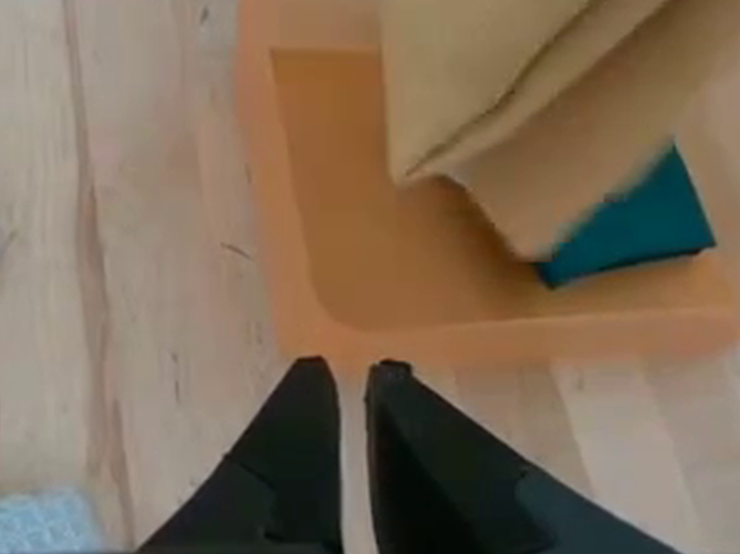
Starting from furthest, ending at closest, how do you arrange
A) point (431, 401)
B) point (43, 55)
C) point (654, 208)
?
point (654, 208) → point (43, 55) → point (431, 401)

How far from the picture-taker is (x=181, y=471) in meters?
0.29

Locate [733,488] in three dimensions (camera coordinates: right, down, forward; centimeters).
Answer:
(15.8, 9.3, 37.2)

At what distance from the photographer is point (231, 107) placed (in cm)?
36.8

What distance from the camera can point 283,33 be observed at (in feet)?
1.26

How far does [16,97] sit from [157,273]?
0.335ft

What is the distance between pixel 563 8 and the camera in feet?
0.73

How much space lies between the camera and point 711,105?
1.377 ft

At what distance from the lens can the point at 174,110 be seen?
0.36 meters

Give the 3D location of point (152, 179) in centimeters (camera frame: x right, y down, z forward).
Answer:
(-9.4, -4.2, 33.8)

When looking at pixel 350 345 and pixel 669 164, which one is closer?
pixel 350 345

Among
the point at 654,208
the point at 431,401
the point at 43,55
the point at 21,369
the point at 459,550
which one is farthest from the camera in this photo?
the point at 654,208

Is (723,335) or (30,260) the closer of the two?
(30,260)

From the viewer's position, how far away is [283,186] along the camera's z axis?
0.31 meters

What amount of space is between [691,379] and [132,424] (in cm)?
25.6

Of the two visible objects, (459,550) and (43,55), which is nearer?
(459,550)

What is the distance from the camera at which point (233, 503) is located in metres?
0.07

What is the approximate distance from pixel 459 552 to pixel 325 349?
0.23 meters

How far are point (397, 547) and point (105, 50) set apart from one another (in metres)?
0.33

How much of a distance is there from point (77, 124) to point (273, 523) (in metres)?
0.31

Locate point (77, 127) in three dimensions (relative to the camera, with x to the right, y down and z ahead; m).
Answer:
(-0.127, -0.065, 0.336)

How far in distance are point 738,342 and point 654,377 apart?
0.05 m

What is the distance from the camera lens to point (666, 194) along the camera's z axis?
0.40 m
